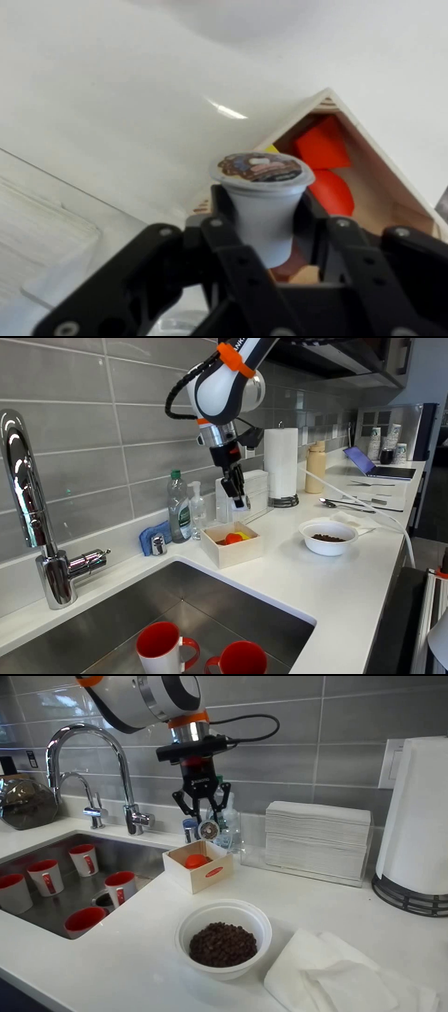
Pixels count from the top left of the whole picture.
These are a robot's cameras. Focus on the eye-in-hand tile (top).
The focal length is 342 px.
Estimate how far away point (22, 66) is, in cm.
31.6
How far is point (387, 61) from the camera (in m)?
0.275
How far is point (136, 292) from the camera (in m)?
0.094
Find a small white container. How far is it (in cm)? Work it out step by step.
Location: (269, 223)
Edges: (235, 218), (312, 183)
Span in the image = √((312 - 235)² + (218 - 183)²) = 85 px
Physical span ≈ 3.6 cm
Depth = focal length · physical span / span in the image = 342 · 3.6 / 85 = 14.5 cm
